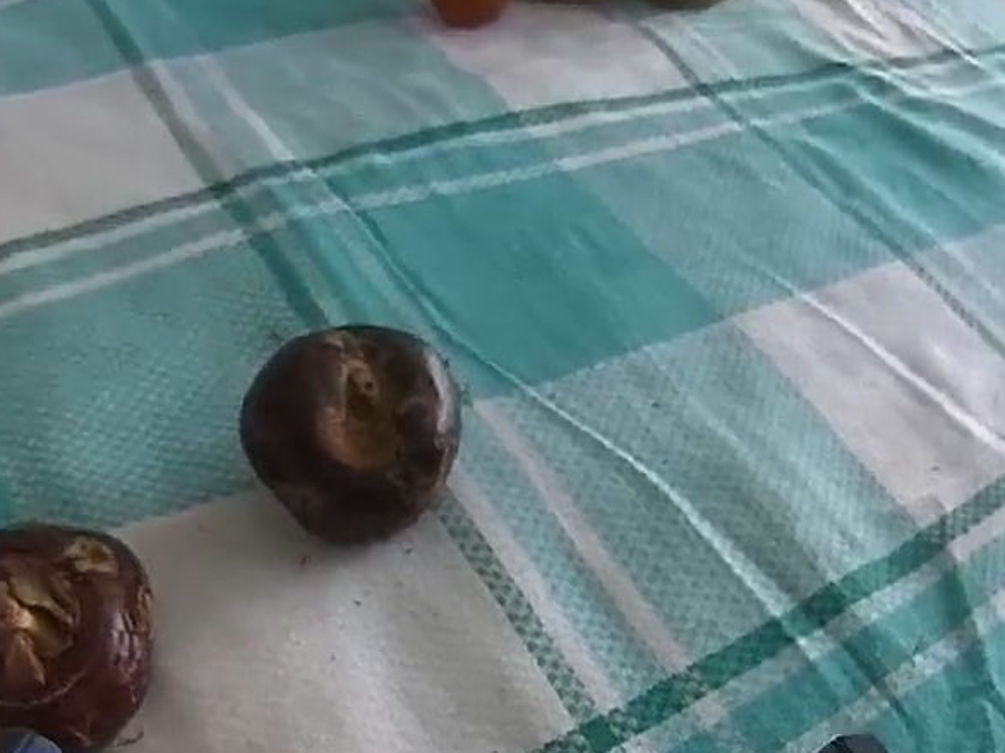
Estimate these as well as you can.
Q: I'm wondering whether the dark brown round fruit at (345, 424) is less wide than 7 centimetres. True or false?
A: True.
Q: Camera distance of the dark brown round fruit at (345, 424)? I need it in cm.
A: 19.4 centimetres.
